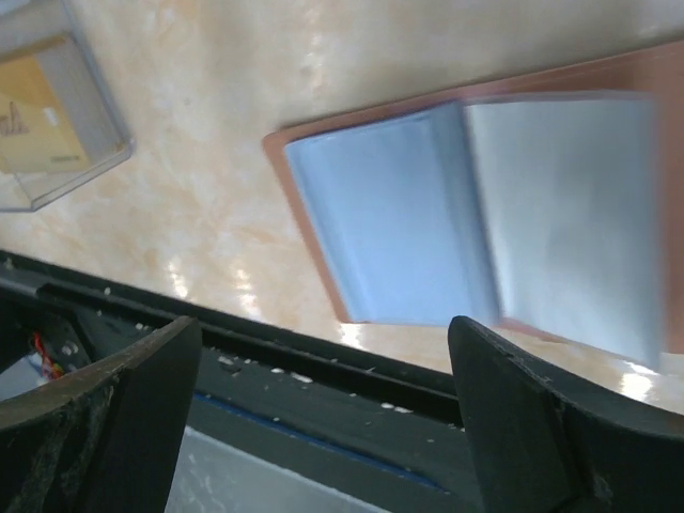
closer: point x=355, y=215 or point x=32, y=324 ... point x=355, y=215
lens-to-point x=609, y=81 distance ... 138 mm
point x=96, y=442 distance from lens ... 81 mm
closer: point x=207, y=164 or point x=646, y=68 ... point x=646, y=68
